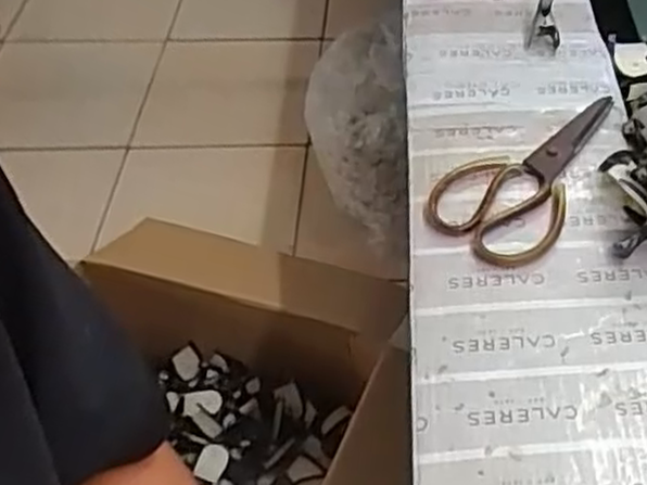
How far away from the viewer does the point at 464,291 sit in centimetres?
57.2

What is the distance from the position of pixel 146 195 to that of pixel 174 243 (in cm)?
78.7

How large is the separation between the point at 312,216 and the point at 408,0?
1140 millimetres

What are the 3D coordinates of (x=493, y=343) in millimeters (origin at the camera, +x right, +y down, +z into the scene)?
(116, 70, 538)

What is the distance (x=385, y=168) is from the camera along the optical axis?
1585 millimetres

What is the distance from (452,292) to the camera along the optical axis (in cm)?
57.3

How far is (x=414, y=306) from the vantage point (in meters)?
0.57

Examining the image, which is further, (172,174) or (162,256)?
(172,174)

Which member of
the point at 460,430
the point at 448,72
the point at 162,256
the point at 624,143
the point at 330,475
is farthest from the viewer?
the point at 162,256

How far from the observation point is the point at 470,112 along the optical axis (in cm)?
69.9

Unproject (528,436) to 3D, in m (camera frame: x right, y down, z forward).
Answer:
(0.128, 0.123, 0.492)

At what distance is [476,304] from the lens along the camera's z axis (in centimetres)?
56.3

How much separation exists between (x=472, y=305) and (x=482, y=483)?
13.1 cm

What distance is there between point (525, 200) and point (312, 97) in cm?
125.1

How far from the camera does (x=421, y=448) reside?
501mm

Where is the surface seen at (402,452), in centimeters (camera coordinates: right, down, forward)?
(11.6, 30.0, 115.5)

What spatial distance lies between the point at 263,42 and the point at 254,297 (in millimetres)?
1308

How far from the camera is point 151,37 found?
2610 mm

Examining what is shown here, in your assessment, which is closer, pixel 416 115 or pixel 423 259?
pixel 423 259

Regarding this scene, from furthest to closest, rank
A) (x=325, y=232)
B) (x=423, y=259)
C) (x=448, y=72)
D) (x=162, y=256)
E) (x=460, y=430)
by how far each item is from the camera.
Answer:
1. (x=325, y=232)
2. (x=162, y=256)
3. (x=448, y=72)
4. (x=423, y=259)
5. (x=460, y=430)

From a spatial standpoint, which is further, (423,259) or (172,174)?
(172,174)

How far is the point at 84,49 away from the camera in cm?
272.0

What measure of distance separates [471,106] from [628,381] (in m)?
0.30
